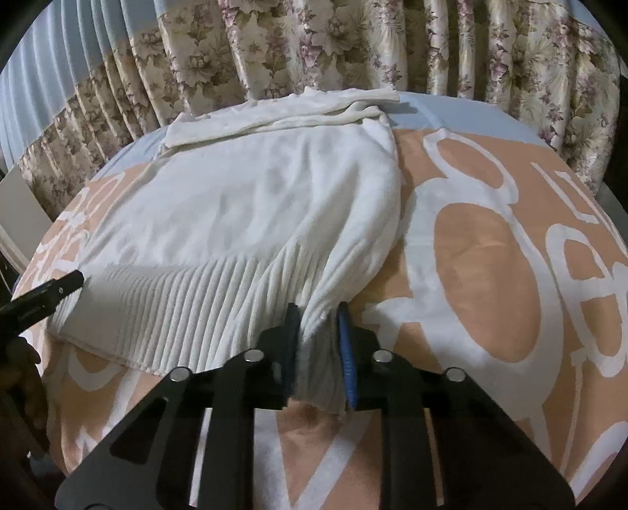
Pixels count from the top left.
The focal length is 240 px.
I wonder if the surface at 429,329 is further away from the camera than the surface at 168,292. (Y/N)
N

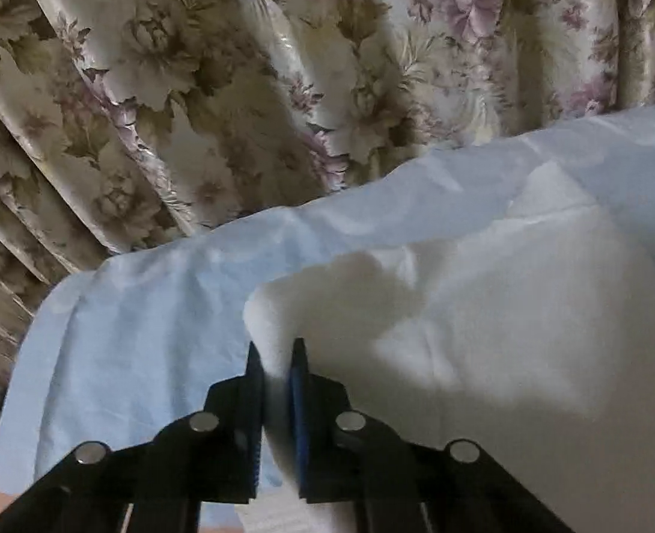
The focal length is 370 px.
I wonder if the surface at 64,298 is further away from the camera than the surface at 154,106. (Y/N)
N

